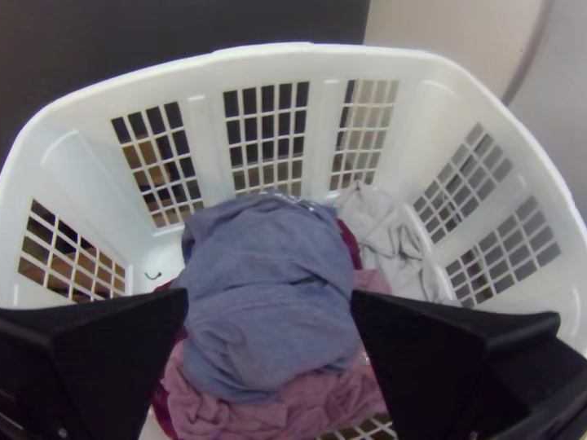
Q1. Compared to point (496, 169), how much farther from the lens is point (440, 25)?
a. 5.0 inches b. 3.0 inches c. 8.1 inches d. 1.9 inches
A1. c

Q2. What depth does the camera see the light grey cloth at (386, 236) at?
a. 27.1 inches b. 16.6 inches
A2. b

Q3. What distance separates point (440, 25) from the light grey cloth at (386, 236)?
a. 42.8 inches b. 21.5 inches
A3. b

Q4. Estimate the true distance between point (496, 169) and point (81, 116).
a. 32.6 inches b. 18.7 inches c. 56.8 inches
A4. b

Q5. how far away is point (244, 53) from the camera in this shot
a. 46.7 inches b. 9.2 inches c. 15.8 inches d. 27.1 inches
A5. b

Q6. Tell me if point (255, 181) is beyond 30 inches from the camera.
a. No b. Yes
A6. a

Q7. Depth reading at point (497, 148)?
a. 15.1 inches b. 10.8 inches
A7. b

